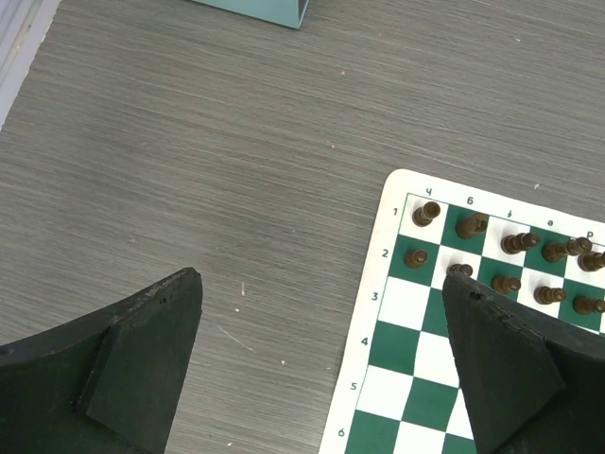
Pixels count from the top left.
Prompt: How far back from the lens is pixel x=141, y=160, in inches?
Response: 14.2 inches

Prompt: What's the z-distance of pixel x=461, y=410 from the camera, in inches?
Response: 12.4 inches

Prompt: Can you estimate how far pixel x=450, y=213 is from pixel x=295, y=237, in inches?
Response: 5.3 inches

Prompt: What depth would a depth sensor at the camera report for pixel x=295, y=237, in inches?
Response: 13.6 inches

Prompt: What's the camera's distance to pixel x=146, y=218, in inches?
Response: 13.8 inches

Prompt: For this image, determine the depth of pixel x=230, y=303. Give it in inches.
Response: 13.2 inches

